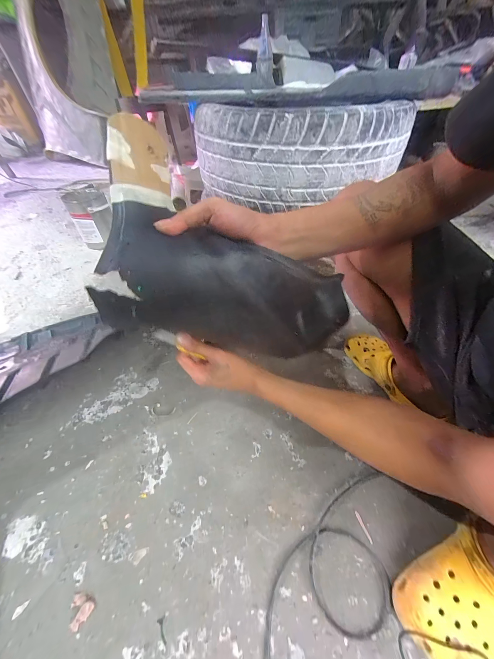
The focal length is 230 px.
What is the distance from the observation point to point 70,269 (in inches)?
37.54

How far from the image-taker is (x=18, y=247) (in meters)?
1.075

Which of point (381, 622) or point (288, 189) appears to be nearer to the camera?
point (381, 622)

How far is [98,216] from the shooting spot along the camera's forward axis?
3.193 ft

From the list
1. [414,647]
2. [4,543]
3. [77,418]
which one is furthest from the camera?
[77,418]

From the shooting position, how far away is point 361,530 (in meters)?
0.404

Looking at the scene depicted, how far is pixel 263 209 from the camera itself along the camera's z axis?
0.614 metres

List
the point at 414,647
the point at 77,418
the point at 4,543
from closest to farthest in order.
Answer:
the point at 414,647, the point at 4,543, the point at 77,418

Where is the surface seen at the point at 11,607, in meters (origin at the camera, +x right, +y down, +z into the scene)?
(-0.364, 0.427, 0.359)

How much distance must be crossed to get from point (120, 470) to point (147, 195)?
51.1 centimetres

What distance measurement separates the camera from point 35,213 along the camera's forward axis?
1.340 meters

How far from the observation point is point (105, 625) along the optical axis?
343 mm

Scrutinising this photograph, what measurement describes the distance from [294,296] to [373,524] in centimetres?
44.4

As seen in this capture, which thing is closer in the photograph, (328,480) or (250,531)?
(250,531)

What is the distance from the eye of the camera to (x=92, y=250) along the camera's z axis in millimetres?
1043

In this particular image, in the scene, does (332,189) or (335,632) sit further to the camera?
(332,189)

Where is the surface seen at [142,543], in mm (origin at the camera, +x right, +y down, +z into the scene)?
(-181, 369, 402)

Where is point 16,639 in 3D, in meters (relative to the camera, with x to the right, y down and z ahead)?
(-0.336, 0.451, 0.340)

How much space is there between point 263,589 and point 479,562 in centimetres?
30.7

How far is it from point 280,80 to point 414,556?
179.2cm

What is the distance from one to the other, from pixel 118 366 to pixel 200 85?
762 mm

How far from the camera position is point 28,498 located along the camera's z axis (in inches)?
17.68

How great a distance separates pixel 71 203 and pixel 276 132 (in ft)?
2.856
